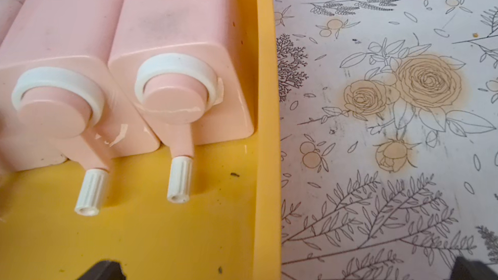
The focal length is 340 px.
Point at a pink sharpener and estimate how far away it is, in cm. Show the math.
Pixel: (176, 47)
Opposite edges: (123, 89), (237, 74)
Size in pixels = sqrt((237 - 123)^2 + (89 - 74)^2) = 115 px
Actual size ≈ 5.1 cm
Depth = focal length * actual size / size in pixels = 340 * 5.1 / 115 = 15.1 cm
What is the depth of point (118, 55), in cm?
14.4
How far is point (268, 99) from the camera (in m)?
0.138
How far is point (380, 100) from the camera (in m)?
0.213
